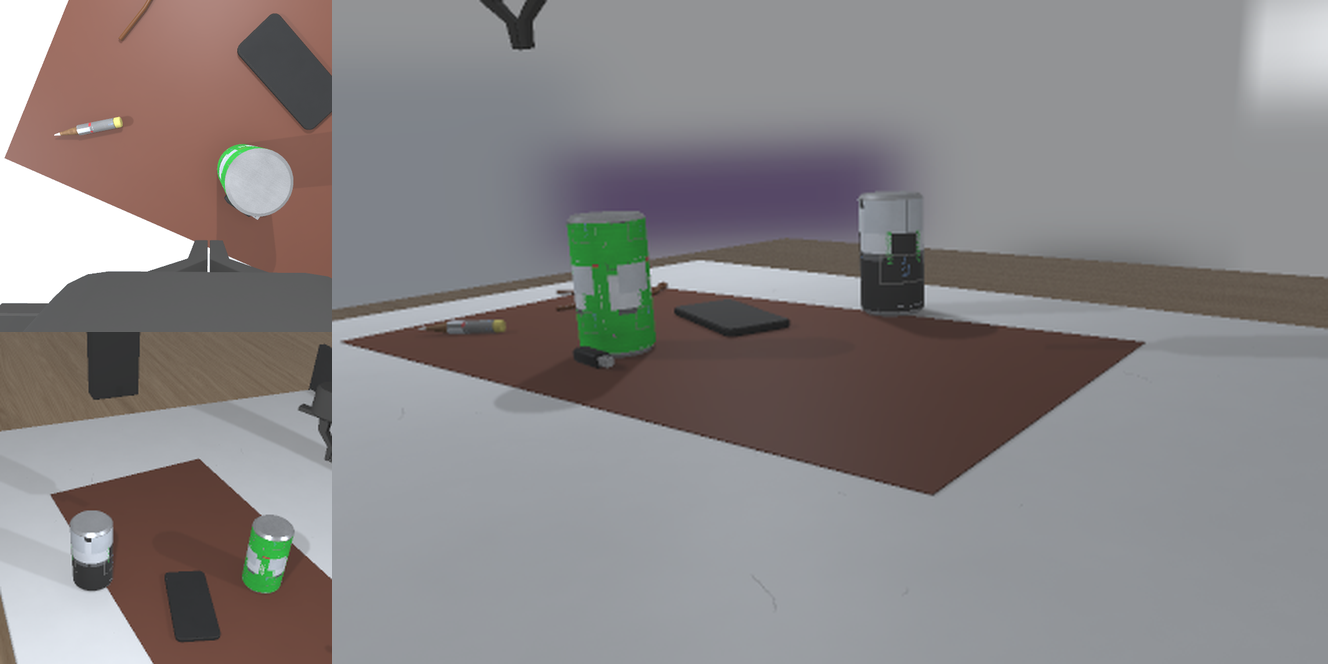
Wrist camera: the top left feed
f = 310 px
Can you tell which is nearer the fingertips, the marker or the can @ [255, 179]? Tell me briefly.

The answer is the can.

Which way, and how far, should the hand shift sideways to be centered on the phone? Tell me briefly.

About 10.3 centimetres to the right, I think.

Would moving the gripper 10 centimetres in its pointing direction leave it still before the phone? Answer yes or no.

yes

